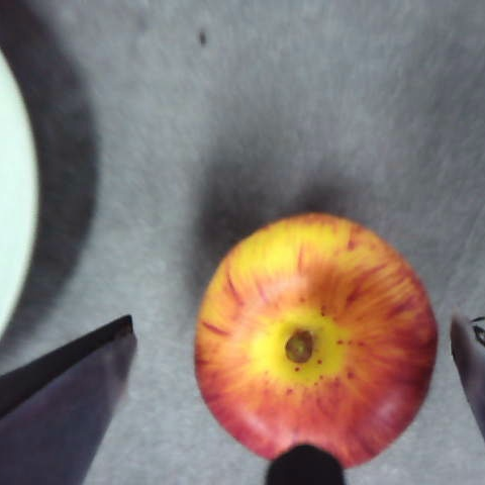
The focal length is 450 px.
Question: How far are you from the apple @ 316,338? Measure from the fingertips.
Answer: 1.5 centimetres

